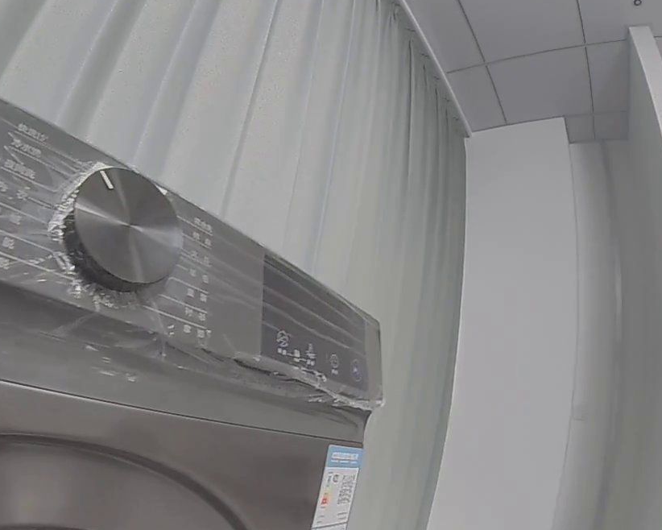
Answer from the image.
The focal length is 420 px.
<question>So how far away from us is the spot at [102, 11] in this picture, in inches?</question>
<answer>approx. 29.9 inches</answer>
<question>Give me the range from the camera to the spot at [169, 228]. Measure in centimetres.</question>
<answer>approx. 20.0 centimetres</answer>
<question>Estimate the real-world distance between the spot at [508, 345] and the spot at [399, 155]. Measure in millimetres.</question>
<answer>approx. 1222 millimetres</answer>
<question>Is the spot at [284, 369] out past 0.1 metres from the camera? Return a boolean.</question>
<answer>true</answer>
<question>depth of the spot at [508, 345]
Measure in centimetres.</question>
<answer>approx. 233.1 centimetres</answer>
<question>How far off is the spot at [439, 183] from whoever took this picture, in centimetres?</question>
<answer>approx. 236.4 centimetres</answer>
